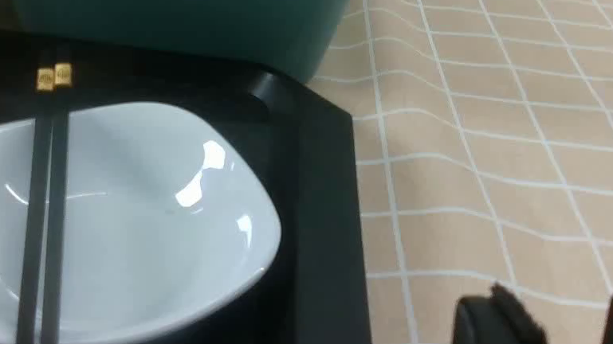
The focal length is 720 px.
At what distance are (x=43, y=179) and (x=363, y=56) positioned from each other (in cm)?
21.1

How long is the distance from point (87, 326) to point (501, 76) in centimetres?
28.7

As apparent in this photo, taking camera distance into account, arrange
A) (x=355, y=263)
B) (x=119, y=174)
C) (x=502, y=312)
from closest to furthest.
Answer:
(x=502, y=312), (x=355, y=263), (x=119, y=174)

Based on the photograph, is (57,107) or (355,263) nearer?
(355,263)

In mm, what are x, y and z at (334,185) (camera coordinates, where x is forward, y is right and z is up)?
(292, 11, -6)

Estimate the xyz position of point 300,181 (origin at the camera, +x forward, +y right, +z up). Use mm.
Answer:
(293, -3, -4)

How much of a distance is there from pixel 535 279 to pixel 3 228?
0.215 m

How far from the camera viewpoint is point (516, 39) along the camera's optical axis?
0.476 meters

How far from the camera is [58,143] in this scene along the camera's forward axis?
302 mm

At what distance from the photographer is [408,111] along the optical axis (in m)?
0.392

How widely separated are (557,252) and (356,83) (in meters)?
0.146

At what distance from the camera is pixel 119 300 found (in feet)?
0.880

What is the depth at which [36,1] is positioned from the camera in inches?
14.79

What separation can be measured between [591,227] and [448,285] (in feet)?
0.283

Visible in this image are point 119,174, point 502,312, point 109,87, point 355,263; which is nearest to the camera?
point 502,312

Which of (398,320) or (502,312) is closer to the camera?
(502,312)

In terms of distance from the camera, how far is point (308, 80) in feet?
1.344

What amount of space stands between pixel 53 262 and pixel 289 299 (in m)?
0.092

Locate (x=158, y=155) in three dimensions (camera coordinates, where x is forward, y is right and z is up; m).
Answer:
(0.311, -0.064, 0.007)

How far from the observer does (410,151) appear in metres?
0.365

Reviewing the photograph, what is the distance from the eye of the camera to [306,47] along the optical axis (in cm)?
39.2

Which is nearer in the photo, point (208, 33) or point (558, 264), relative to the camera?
point (558, 264)

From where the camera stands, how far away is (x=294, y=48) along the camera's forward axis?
0.391m
